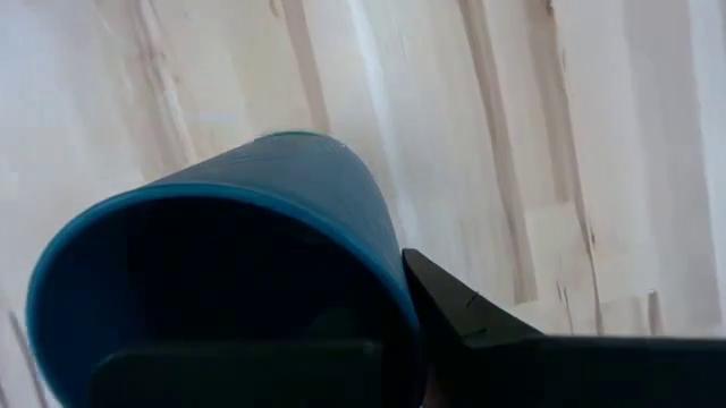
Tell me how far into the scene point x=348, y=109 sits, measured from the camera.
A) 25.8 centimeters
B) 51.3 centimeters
A
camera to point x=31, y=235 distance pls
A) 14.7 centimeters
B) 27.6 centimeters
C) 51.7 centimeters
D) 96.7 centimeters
B
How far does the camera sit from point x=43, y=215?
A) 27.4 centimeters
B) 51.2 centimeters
A
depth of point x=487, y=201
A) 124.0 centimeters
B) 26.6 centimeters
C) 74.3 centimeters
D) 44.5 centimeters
B
